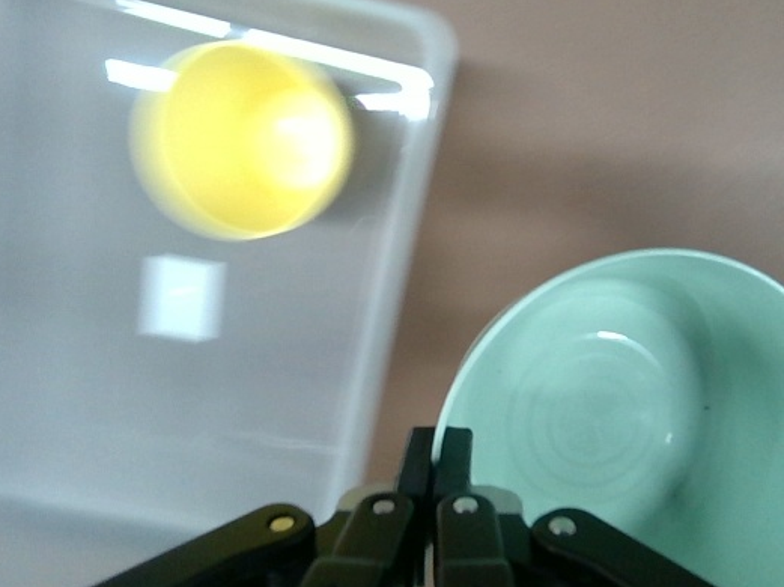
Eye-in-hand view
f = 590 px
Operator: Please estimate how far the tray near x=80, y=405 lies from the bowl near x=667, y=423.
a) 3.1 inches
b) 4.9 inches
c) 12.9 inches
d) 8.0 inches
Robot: c)
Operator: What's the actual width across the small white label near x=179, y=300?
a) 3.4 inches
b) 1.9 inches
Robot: b)
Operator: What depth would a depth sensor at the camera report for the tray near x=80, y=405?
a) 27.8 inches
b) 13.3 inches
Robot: b)
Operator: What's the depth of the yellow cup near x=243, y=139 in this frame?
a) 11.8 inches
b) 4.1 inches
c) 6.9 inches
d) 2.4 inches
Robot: a)
